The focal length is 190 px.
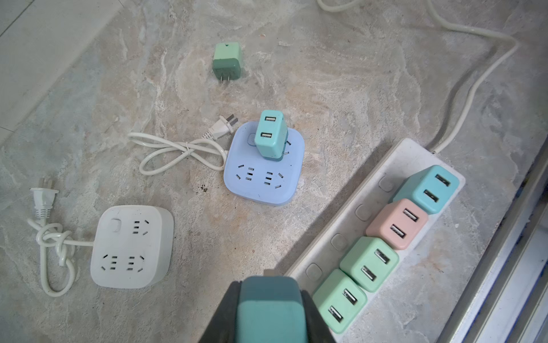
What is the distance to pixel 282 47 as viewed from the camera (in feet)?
1.046

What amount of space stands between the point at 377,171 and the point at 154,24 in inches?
18.35

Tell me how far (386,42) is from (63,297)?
600 mm

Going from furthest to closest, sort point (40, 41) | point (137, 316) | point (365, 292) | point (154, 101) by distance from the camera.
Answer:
point (40, 41), point (154, 101), point (137, 316), point (365, 292)

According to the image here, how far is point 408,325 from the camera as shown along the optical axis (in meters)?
0.215

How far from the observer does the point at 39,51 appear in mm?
362

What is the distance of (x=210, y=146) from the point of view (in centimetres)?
29.1

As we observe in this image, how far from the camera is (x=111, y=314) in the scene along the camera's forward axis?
0.264 meters

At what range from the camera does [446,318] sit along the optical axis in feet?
0.695

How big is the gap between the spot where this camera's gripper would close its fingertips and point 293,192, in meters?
0.152

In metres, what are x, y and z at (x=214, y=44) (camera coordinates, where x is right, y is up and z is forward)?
(-0.089, 0.229, 0.340)

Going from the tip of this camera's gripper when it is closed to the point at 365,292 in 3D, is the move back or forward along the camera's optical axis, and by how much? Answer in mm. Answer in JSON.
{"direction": "forward", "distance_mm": 78}

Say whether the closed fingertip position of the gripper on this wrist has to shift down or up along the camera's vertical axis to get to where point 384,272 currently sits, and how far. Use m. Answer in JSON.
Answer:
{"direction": "down", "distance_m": 0.021}

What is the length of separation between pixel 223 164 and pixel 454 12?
40.7 centimetres

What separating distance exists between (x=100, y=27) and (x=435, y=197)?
64.3 cm

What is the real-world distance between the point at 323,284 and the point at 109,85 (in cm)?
46.6

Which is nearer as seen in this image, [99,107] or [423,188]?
[423,188]

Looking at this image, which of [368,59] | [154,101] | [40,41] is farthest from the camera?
[40,41]

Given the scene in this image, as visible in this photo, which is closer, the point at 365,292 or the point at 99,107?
the point at 365,292

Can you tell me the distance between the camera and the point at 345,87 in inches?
11.31

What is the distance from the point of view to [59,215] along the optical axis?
31.0cm

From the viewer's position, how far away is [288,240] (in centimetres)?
25.3

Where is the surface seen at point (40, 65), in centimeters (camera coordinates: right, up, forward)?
(-43.6, 21.5, 37.2)

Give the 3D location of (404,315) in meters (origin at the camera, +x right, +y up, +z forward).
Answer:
(0.160, -0.141, 0.218)

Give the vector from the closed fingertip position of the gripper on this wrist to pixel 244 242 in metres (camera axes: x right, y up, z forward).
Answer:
(-0.026, -0.025, 0.166)

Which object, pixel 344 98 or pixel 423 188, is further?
pixel 344 98

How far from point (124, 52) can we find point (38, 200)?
0.281 metres
